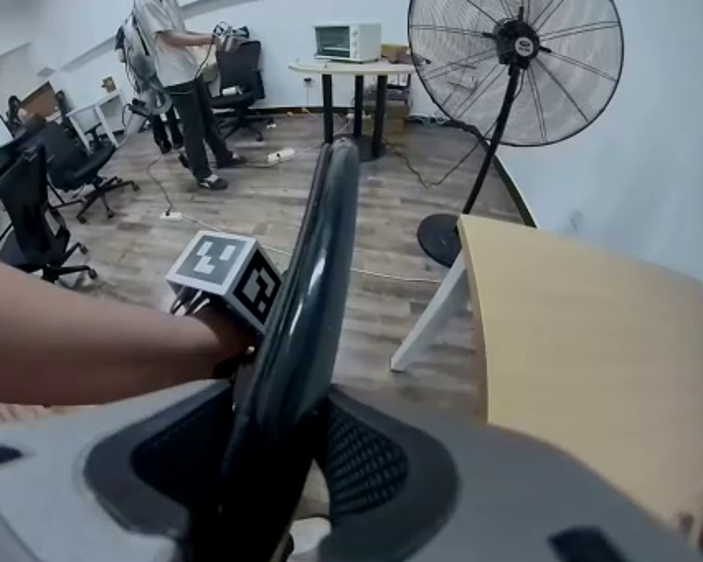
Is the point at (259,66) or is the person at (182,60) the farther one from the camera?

point at (259,66)

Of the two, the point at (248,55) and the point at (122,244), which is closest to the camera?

point at (122,244)

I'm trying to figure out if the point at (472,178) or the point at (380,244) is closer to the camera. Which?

point at (380,244)

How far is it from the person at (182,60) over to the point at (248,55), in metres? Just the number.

1.33

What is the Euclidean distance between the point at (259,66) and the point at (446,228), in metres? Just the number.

2.69

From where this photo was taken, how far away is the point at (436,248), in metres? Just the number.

1.45

